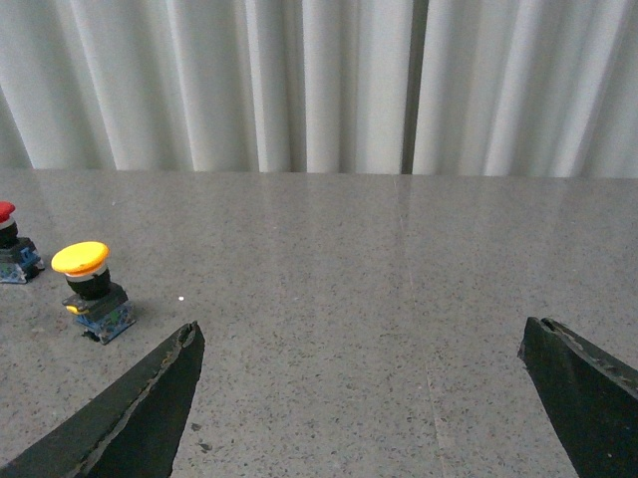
Question: Is a small rightward camera yaw a good way to centre the yellow button near (83,258)?
Answer: no

Question: Pushed sideways the long way to the frame's border, which border does the yellow button near (83,258) hit, left or right?
Answer: right

